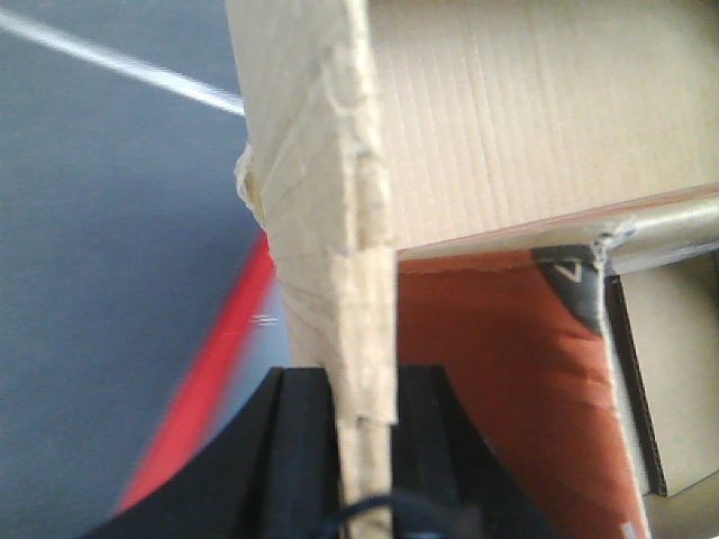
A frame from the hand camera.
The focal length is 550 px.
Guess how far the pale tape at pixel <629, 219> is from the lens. approximately 11.4 cm
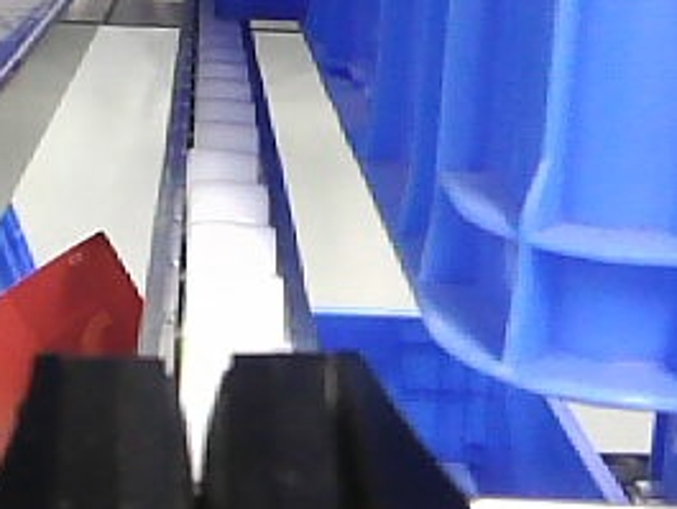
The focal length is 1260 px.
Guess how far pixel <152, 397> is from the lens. approximately 10.2 cm
